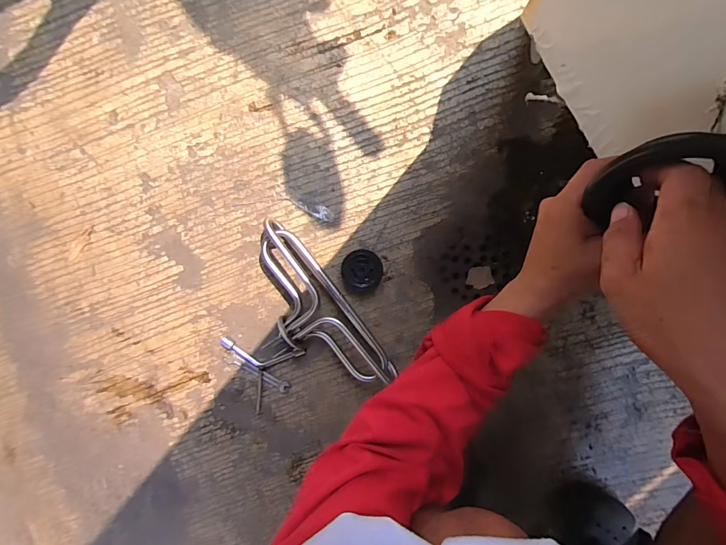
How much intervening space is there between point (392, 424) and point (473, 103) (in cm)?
48.6

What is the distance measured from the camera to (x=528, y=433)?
63.8 cm

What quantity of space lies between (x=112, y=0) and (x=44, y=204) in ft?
1.090

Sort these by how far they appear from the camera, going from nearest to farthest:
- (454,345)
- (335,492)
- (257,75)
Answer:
(335,492)
(454,345)
(257,75)

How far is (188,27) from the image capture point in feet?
1.912

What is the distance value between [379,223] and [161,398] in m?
0.467

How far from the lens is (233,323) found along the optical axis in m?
0.630

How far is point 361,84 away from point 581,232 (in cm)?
42.7

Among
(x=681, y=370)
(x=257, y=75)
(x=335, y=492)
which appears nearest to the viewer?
(x=681, y=370)

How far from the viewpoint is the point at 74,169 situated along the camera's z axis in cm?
60.2

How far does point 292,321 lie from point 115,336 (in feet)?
1.011

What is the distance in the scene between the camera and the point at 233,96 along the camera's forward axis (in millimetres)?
597

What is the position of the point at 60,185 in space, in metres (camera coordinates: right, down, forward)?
(-0.486, -0.140, 0.615)

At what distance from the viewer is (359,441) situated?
35.6 centimetres

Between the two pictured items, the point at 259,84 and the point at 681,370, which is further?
the point at 259,84

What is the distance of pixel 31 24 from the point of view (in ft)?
1.895

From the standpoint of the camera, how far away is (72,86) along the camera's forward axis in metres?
0.591

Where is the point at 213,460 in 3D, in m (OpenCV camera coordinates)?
(-0.254, 0.318, 0.650)

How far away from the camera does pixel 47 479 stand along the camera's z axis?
67.5 cm

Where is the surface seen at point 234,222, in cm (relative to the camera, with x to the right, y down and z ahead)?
(-20.6, -8.0, 61.2)

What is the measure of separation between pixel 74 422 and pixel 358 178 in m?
0.640

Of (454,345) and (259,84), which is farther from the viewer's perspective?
(259,84)

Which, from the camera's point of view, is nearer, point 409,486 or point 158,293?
point 409,486
